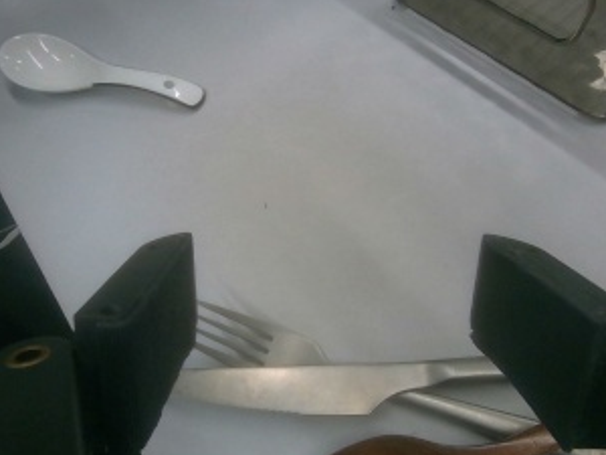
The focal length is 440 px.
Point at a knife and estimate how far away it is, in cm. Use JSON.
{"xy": [314, 389], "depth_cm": 17.5}
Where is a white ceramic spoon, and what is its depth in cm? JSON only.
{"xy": [43, 63], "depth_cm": 27.6}
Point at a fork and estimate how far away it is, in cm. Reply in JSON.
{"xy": [261, 344], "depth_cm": 19.0}
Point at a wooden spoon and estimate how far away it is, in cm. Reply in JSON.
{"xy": [384, 453], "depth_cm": 15.6}
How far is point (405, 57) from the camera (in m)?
0.261
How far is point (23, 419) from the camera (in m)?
0.054
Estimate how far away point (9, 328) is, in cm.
25.9
